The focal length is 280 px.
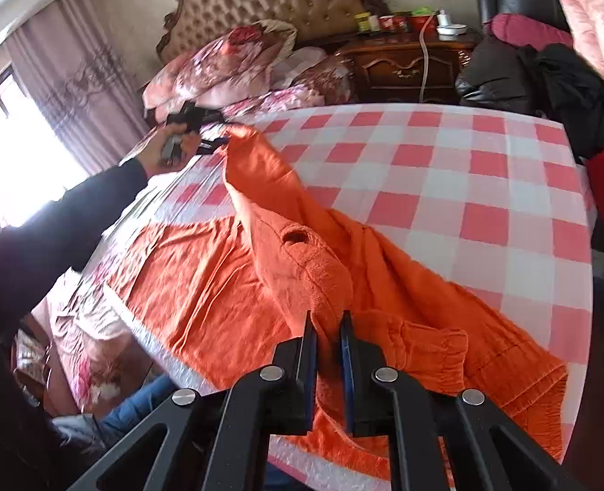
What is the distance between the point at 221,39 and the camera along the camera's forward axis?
105.1cm

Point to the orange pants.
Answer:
(278,277)

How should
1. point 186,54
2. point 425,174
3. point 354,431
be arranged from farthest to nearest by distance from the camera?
point 186,54 > point 425,174 > point 354,431

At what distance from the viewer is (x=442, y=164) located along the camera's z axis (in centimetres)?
33.9

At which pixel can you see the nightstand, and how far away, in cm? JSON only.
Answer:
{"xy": [406, 68], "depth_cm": 86.4}

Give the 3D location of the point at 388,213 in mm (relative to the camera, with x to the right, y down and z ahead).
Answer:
(103, -38, 325)

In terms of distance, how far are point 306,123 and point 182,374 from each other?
51.1cm

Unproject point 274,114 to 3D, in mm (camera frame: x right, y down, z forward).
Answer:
(-73, -329, 653)

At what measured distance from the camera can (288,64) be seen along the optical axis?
1.23 metres

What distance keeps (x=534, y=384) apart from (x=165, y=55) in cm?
288.8

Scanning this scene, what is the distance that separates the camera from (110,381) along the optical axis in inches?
23.71

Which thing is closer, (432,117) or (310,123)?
(432,117)

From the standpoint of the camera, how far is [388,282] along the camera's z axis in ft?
0.78

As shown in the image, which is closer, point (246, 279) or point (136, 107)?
point (246, 279)

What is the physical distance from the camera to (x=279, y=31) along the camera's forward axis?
114.0 cm

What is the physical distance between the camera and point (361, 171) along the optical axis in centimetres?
39.1

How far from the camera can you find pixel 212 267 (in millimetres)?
396

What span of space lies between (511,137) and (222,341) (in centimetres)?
49.9

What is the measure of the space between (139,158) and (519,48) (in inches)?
39.80
